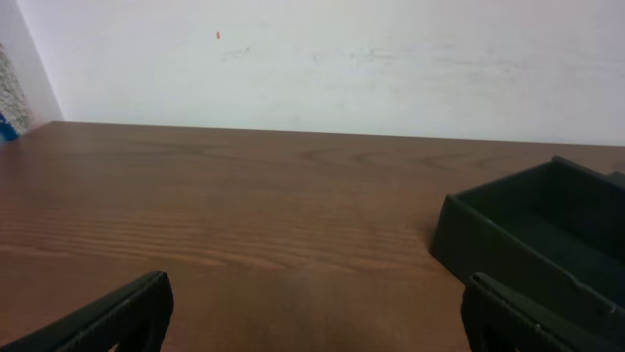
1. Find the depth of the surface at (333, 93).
It's 572 millimetres away.
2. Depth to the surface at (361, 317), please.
The depth is 273 millimetres.
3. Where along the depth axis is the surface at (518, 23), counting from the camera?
The depth is 499 millimetres.
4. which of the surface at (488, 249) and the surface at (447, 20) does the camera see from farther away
The surface at (447, 20) is deeper.
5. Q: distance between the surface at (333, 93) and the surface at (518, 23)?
313 millimetres
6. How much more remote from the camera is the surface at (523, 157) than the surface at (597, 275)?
Approximately 219 millimetres.
